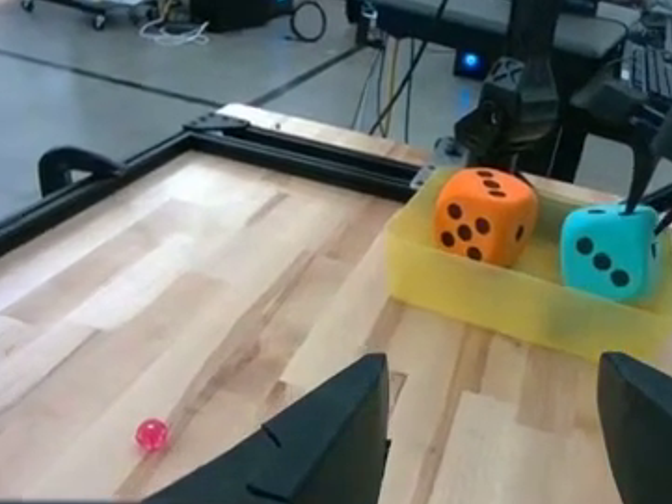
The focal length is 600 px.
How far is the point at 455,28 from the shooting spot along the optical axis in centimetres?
102.3

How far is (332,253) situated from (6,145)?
2653mm

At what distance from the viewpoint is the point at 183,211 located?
0.659 m

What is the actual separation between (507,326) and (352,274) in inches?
6.18

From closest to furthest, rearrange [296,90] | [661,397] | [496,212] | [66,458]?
[661,397] < [66,458] < [496,212] < [296,90]

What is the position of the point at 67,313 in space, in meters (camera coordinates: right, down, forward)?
(-0.203, 0.048, 0.507)

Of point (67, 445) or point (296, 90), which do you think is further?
point (296, 90)

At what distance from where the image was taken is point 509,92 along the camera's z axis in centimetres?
59.7

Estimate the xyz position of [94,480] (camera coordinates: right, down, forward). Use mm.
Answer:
(-139, 134, 377)

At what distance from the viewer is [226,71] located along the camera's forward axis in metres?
3.981

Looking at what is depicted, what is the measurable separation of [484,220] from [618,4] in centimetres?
108.7

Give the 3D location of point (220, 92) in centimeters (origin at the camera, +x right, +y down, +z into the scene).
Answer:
(-63.6, -91.3, 363.9)

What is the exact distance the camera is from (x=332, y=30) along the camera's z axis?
199.06 inches

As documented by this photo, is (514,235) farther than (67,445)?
Yes

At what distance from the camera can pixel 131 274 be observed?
0.559 metres

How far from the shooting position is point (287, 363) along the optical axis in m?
0.470

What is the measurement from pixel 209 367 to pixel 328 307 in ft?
0.383

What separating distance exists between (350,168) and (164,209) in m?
0.222

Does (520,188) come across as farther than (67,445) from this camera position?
Yes

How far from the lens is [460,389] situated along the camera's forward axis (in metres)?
0.453

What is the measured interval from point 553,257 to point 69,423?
45.9 cm

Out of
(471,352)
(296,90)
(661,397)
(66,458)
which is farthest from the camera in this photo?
(296,90)

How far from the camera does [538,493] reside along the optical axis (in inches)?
14.71
